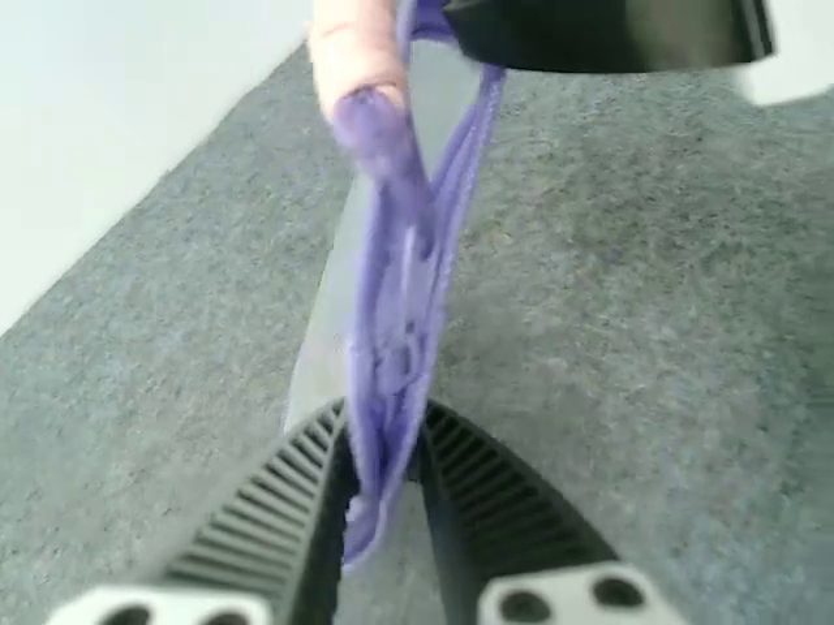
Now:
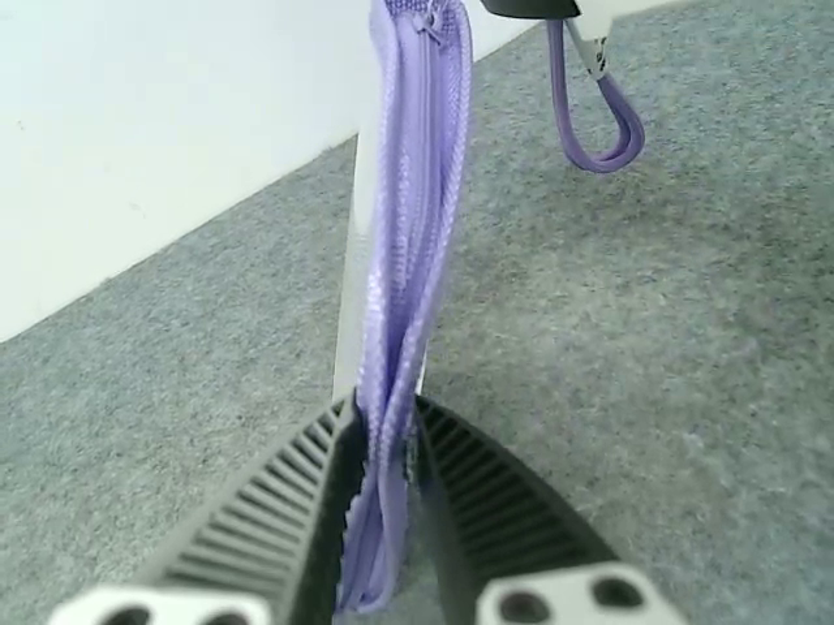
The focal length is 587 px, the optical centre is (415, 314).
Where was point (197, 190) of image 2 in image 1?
[34, 254]
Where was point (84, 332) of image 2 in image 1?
out of view
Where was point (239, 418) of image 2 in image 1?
[130, 475]
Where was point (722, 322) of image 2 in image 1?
[563, 243]
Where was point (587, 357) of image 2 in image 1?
[452, 312]
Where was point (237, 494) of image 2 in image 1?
on the gripper
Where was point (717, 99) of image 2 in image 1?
hidden
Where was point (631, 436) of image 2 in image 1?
[505, 375]
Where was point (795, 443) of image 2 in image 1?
[646, 336]
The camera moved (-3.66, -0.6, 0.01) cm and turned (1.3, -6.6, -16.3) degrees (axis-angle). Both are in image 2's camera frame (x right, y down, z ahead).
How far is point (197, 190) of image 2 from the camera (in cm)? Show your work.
In image 1: (34, 254)
Lens distortion: small
Without the rotation = (34, 254) rotated by (-1.3, 6.6, 16.3) degrees = (152, 182)
Parallax in x = 152 − 197 = -45 px
Pixels from centre = 152 − 415 = -263 px
Depth = (focal length × move right − pixels from centre × move ahead) ÷ parallax = (587 × (-3.66) − (-263) × 0.01) ÷ (-45) = (-2148.42 − (-2.63)) ÷ (-45) = -2145.79 ÷ (-45) = 47.7 cm
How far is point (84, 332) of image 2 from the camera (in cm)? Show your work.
In image 1: out of view, so can't triangulate
Depth by eye ≈ 42.9 cm
